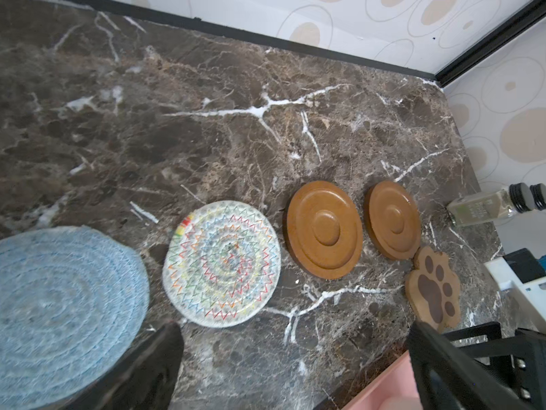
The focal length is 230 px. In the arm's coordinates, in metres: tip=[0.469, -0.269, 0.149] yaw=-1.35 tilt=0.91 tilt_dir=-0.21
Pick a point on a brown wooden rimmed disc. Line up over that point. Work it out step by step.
Brown wooden rimmed disc: pixel (322, 229)
Spot straight below the gripper: (225, 314)
Gap right in the image ≈ 0.106 m
Gap up in the image ≈ 0.083 m
Image right, in the arm's axes = (cos(yaw), sin(yaw)) = (cos(-1.35), sin(-1.35)) = (0.219, -0.976)
Image up, in the arm's axes = (-sin(yaw), cos(yaw)) = (0.976, 0.219)
Move = gap right · image right + gap up · image up = 0.106 · (0.219, -0.976) + 0.083 · (0.976, 0.219) = (0.104, -0.085) m
New position = tip + move = (0.469, -0.269) + (0.104, -0.085) = (0.573, -0.354) m
Distance to move = √(0.104² + (-0.085)²) = 0.134 m
Lined up already (within 0.02 m)? 0.134 ≥ 0.02, so no
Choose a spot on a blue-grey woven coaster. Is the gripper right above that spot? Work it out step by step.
Blue-grey woven coaster: pixel (43, 302)
Spot straight below the gripper: (225, 314)
Gap right in the image ≈ -0.118 m
Gap up in the image ≈ 0.012 m
Image right, in the arm's axes = (cos(yaw), sin(yaw)) = (cos(-1.35), sin(-1.35)) = (0.219, -0.976)
Image up, in the arm's axes = (-sin(yaw), cos(yaw)) = (0.976, 0.219)
Move = gap right · image right + gap up · image up = -0.118 · (0.219, -0.976) + 0.012 · (0.976, 0.219) = (-0.014, 0.118) m
New position = tip + move = (0.469, -0.269) + (-0.014, 0.118) = (0.455, -0.151) m
Distance to move = √((-0.014)² + 0.118²) = 0.119 m
Lined up (within 0.02 m)? 0.119 ≥ 0.02, so no
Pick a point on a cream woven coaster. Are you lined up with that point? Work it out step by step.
Cream woven coaster: pixel (221, 262)
Spot straight below the gripper: (225, 314)
Gap right in the image ≈ -0.006 m
Gap up in the image ≈ 0.041 m
Image right, in the arm's axes = (cos(yaw), sin(yaw)) = (cos(-1.35), sin(-1.35)) = (0.219, -0.976)
Image up, in the arm's axes = (-sin(yaw), cos(yaw)) = (0.976, 0.219)
Move = gap right · image right + gap up · image up = -0.006 · (0.219, -0.976) + 0.041 · (0.976, 0.219) = (0.039, 0.015) m
New position = tip + move = (0.469, -0.269) + (0.039, 0.015) = (0.508, -0.254) m
Distance to move = √(0.039² + 0.015²) = 0.042 m
Lined up (within 0.02 m)? 0.042 ≥ 0.02, so no
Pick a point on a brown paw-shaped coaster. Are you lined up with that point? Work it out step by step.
Brown paw-shaped coaster: pixel (432, 287)
Spot straight below the gripper: (225, 314)
Gap right in the image ≈ 0.302 m
Gap up in the image ≈ 0.021 m
Image right, in the arm's axes = (cos(yaw), sin(yaw)) = (cos(-1.35), sin(-1.35)) = (0.219, -0.976)
Image up, in the arm's axes = (-sin(yaw), cos(yaw)) = (0.976, 0.219)
Move = gap right · image right + gap up · image up = 0.302 · (0.219, -0.976) + 0.021 · (0.976, 0.219) = (0.087, -0.290) m
New position = tip + move = (0.469, -0.269) + (0.087, -0.290) = (0.556, -0.559) m
Distance to move = √(0.087² + (-0.290)²) = 0.303 m
Lined up (within 0.02 m)? 0.303 ≥ 0.02, so no
